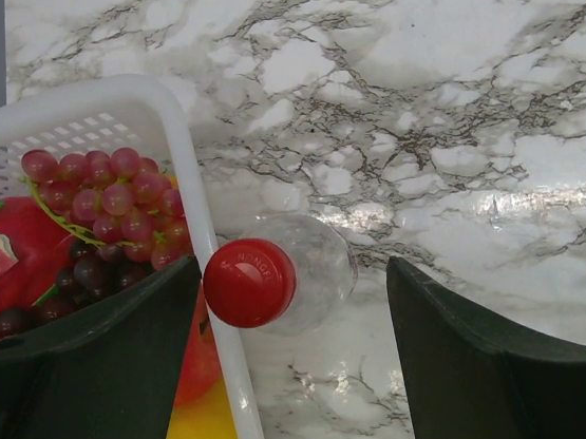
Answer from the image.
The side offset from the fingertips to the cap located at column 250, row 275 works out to 1.3 cm to the left.
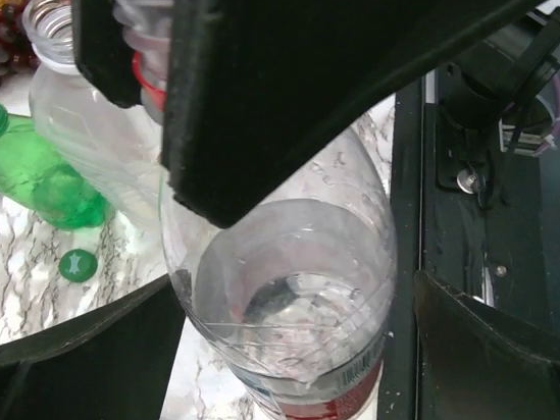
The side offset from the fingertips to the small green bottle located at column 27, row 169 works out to 20.2 cm to the left.
